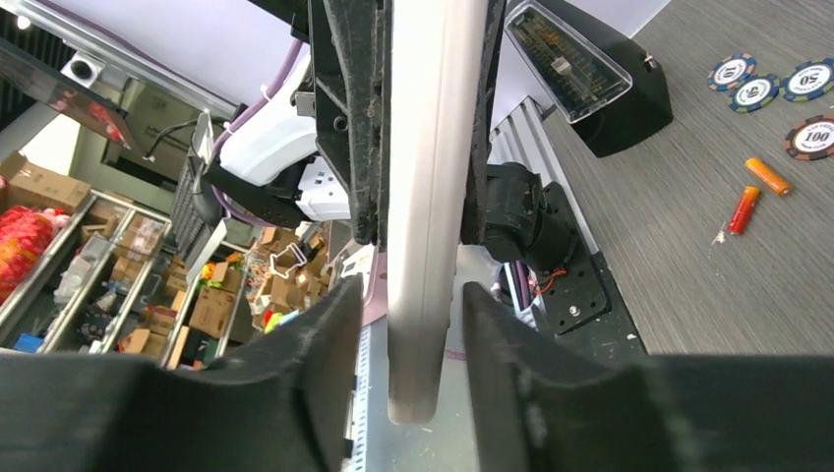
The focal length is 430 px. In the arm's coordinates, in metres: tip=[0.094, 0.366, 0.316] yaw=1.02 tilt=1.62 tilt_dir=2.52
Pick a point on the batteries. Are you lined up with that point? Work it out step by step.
Batteries: at (743, 210)
Where the gripper would land if it went straight down: (767, 457)
Gap right in the picture ≈ 0.077 m (as if seen from straight overhead; perspective puts the point's pixel left of the landing spot)
Gap up in the picture ≈ 0.169 m
Picture right, in the arm's axes = (cos(yaw), sin(yaw)) = (cos(1.02), sin(1.02)) = (0.523, 0.852)
Picture up, in the arm's axes = (-sin(yaw), cos(yaw)) = (-0.852, 0.523)
Move = gap right × picture right + gap up × picture up = 0.077 × (0.523, 0.852) + 0.169 × (-0.852, 0.523) = (-0.104, 0.154) m
Target = tip + move = (0.094, 0.366) + (-0.104, 0.154) = (-0.010, 0.520) m
Length of the move = √((-0.104)² + 0.154²) = 0.186 m
Lined up (within 0.02 m)? 0.186 ≥ 0.02, so no
